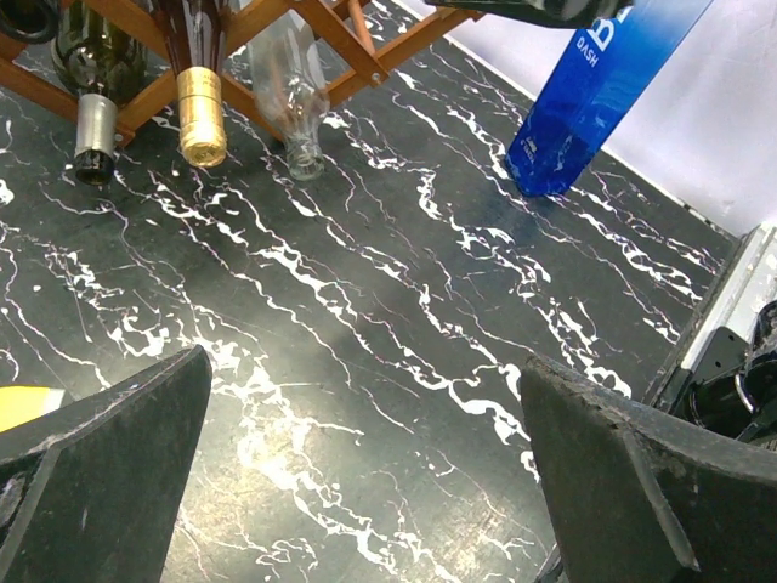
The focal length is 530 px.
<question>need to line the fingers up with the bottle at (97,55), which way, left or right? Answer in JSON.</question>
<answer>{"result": "left"}</answer>
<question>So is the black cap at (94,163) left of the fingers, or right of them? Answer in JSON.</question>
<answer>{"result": "left"}</answer>
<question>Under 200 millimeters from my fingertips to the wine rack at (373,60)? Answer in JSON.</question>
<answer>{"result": false}</answer>
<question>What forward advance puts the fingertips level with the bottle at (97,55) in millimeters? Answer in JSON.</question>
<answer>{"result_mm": 344}</answer>
